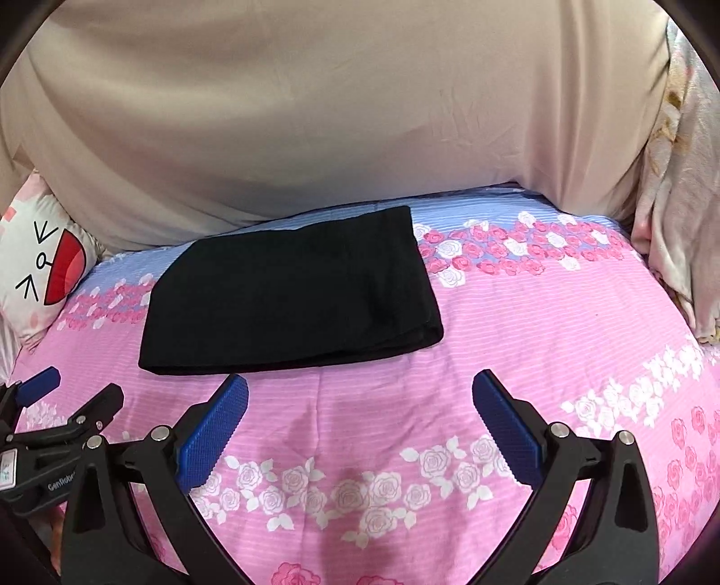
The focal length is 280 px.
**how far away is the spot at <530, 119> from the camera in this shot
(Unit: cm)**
28 cm

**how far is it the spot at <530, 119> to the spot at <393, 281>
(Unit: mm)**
320 mm

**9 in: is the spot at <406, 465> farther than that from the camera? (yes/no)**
no

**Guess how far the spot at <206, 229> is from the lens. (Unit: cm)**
44 cm

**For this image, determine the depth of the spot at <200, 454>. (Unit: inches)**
3 in

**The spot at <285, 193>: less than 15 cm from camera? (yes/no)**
no

